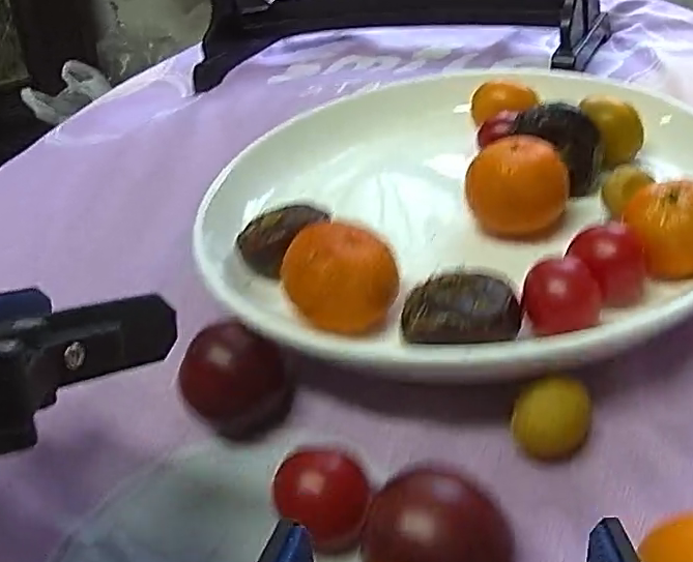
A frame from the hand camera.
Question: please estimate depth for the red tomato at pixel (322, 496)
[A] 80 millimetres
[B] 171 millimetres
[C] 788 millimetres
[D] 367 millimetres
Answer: B

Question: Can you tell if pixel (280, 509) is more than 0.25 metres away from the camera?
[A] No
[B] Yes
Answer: A

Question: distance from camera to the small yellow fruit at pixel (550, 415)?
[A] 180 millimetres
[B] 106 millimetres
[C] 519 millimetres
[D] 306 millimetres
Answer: A

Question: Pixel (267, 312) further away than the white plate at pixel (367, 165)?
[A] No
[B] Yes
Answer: A

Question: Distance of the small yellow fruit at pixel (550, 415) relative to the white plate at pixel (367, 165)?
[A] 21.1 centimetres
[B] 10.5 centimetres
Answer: A

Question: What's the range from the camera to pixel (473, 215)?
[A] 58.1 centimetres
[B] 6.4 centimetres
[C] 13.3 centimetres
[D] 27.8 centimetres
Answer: D

